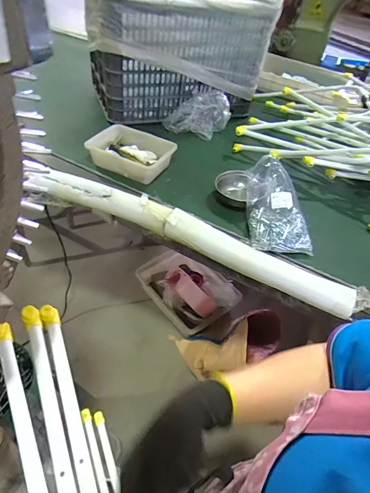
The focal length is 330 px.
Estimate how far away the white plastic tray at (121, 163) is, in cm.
101.5
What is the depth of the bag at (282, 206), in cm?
87.3
